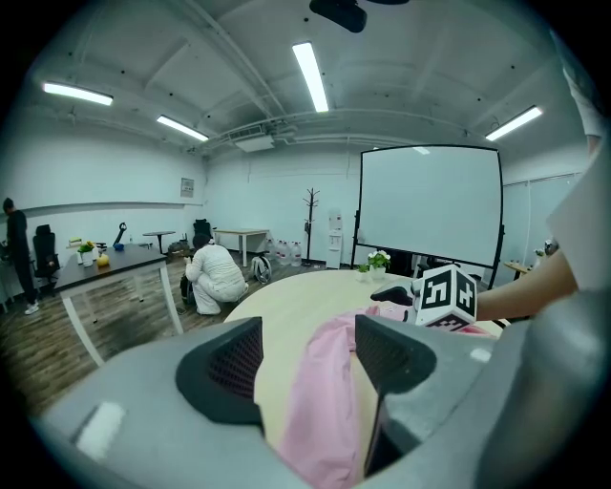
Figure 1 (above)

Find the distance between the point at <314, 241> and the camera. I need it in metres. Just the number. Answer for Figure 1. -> 3.30
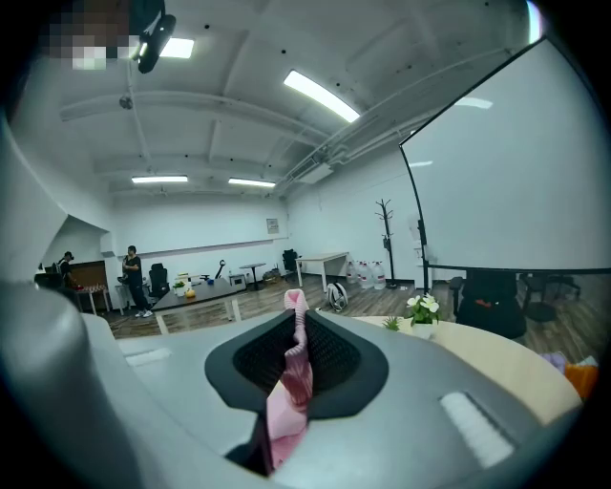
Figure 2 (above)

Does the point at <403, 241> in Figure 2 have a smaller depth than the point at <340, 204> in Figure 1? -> yes
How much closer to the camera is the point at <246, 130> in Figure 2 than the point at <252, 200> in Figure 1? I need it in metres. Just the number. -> 1.27
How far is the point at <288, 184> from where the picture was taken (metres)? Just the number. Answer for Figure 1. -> 3.30
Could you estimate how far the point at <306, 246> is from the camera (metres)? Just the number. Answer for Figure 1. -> 3.34
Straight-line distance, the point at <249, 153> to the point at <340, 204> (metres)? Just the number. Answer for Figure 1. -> 2.94
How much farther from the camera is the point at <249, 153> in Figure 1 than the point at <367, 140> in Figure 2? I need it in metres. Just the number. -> 1.19
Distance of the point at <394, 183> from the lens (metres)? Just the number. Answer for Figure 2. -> 2.43
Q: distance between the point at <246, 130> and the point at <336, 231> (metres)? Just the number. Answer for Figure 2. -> 3.13
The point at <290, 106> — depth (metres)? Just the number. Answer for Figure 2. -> 2.03
